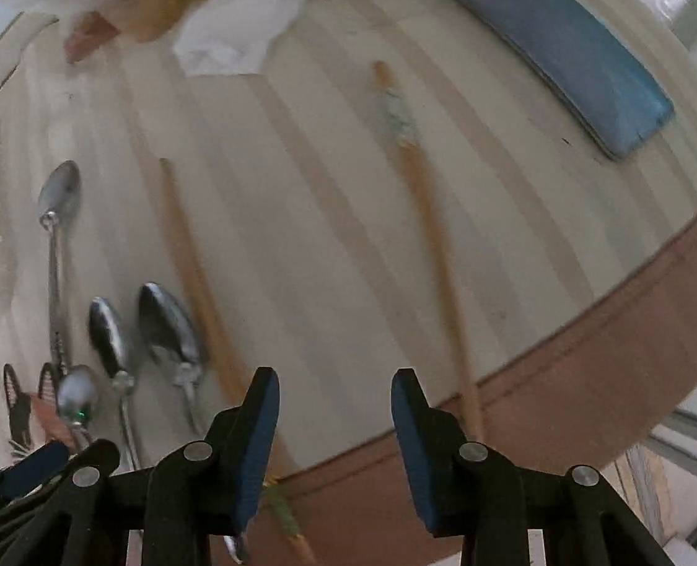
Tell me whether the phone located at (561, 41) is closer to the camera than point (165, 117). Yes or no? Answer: Yes
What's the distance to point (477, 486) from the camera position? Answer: The depth of point (477, 486) is 6.3 cm.
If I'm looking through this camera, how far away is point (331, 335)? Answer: The distance from the camera to point (331, 335) is 16.6 cm.
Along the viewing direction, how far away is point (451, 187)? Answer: From the viewpoint of this photo, point (451, 187) is 16.3 cm away.
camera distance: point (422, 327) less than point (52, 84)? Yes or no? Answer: Yes
